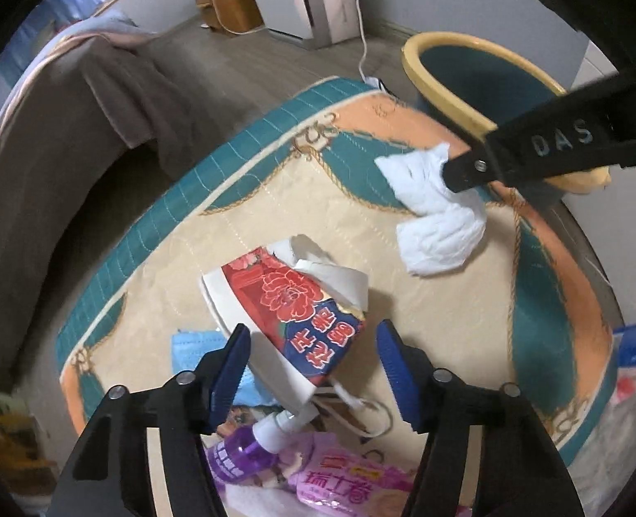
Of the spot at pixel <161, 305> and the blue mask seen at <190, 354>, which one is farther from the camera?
Looks like the spot at pixel <161, 305>.
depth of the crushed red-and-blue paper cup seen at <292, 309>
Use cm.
The depth is 13.0 cm.
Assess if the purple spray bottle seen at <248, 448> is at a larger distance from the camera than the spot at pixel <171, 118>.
No.
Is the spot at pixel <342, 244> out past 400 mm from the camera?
No.
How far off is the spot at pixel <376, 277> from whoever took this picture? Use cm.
That's 15.4 cm.
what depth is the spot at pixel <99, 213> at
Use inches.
23.5 in or so.
